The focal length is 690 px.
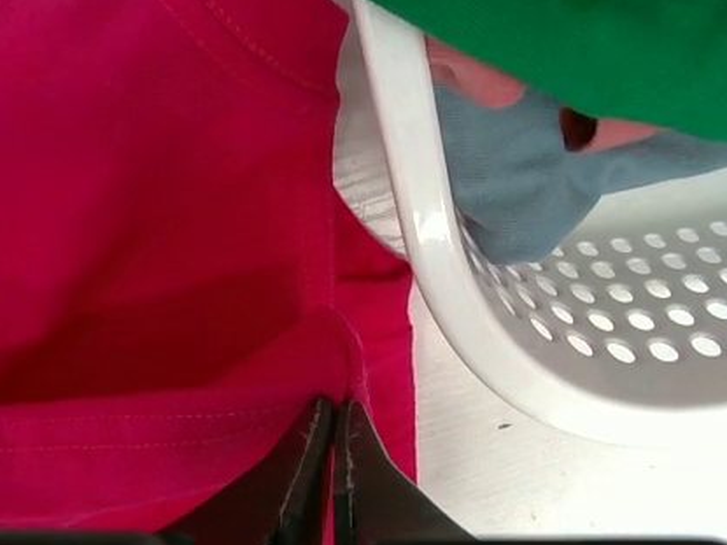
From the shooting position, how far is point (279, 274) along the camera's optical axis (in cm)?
20.7

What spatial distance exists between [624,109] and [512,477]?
0.558 feet

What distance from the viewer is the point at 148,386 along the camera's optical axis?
211 millimetres

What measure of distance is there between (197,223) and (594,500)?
19.9cm

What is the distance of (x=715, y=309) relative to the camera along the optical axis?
0.18 m

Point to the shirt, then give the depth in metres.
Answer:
(65, 279), 0.200 metres

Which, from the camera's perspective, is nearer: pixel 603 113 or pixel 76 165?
pixel 603 113

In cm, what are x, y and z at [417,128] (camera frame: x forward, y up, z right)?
(11.7, 2.4, 0.9)

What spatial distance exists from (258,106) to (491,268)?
77 millimetres

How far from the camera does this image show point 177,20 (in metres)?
0.17

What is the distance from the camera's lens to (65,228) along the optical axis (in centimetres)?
19.4

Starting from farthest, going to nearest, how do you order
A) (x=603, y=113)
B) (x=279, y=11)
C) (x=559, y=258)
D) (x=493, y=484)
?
(x=493, y=484)
(x=559, y=258)
(x=279, y=11)
(x=603, y=113)

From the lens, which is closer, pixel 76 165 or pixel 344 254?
pixel 76 165

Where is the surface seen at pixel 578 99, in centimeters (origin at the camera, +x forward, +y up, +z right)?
(13.1, 3.2, 4.0)

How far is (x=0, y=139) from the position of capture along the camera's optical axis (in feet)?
0.60

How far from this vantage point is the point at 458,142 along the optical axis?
0.15 meters

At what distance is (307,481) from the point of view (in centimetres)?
9.7

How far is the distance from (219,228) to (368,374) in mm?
67
